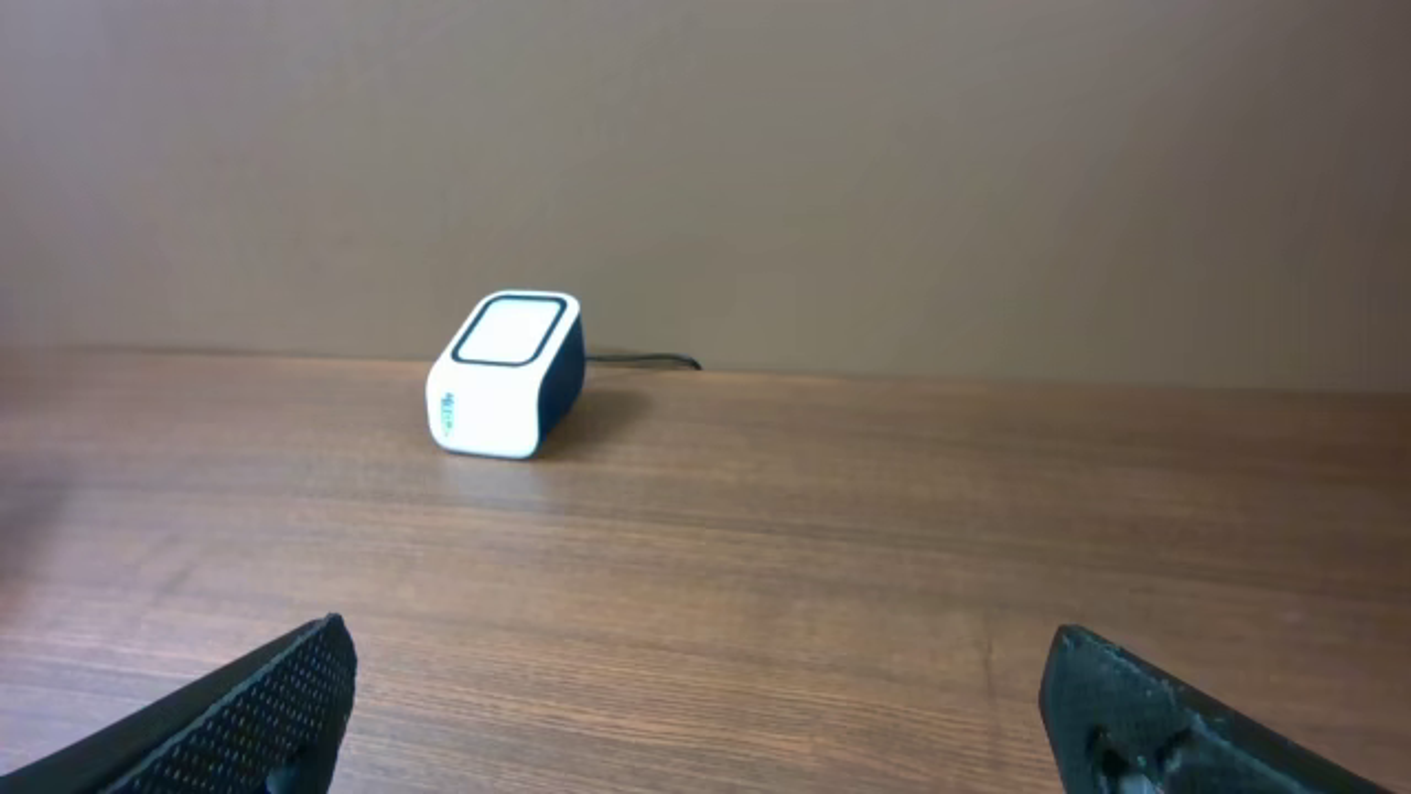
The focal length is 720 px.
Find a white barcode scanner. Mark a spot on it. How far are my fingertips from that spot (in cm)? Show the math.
Where the fingertips would meet: pixel (697, 657), depth ≈ 9.5 cm
White barcode scanner: pixel (508, 371), depth ≈ 50.1 cm
Forward = object depth − fingertip depth = 50.1 − 9.5 = 40.6 cm
Right of the fingertips ≈ -13.3 cm
Down from the fingertips ≈ -5.1 cm
Distance = √(forward² + right² + down²) = √(40.6² + (-13.3)² + (-5.1)²) = 43.0 cm
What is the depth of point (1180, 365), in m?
0.568
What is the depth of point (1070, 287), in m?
0.557
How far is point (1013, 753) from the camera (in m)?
0.284
